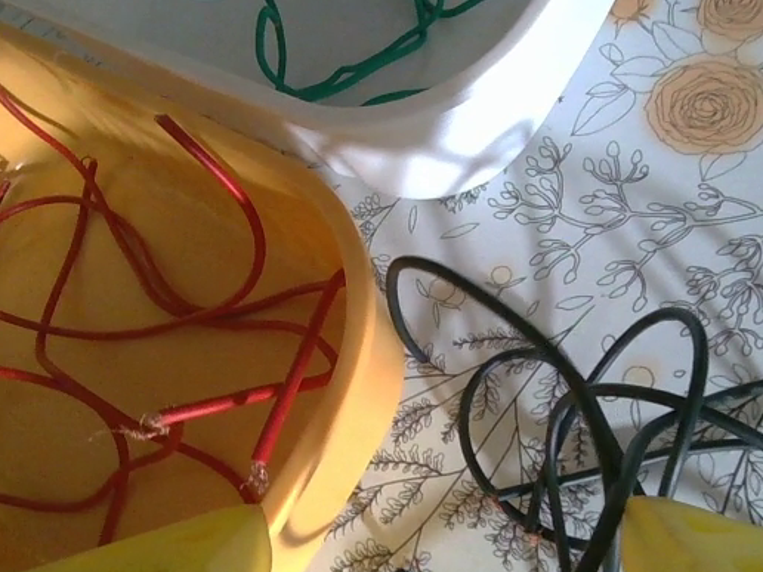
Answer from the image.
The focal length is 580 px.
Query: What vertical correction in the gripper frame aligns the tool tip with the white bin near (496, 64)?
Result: up by 0.067 m
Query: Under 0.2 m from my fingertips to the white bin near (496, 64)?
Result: yes
